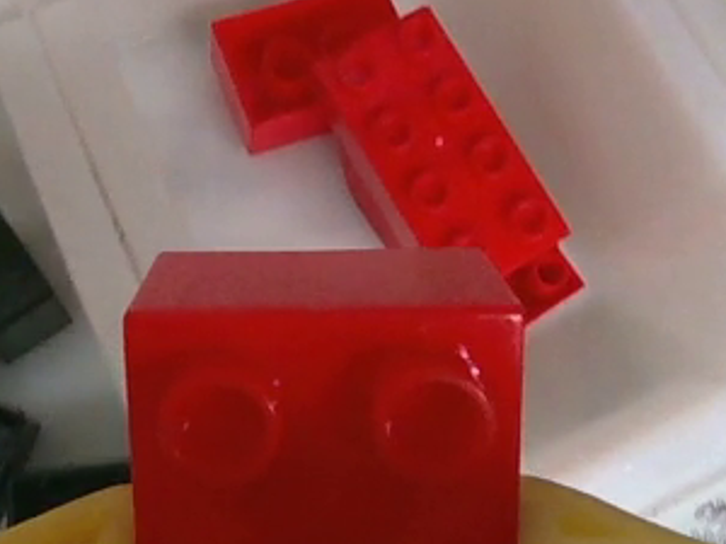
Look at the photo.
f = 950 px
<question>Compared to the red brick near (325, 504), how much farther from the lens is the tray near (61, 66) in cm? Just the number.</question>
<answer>9.6</answer>
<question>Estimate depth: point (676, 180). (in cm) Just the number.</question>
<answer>20.4</answer>
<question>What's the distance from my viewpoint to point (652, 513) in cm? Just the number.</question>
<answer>21.2</answer>
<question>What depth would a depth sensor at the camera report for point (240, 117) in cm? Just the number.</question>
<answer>23.7</answer>
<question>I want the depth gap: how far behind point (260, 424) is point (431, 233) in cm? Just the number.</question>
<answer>13.7</answer>
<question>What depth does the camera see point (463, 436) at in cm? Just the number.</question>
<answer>7.6</answer>
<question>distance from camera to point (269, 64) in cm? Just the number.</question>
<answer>23.5</answer>
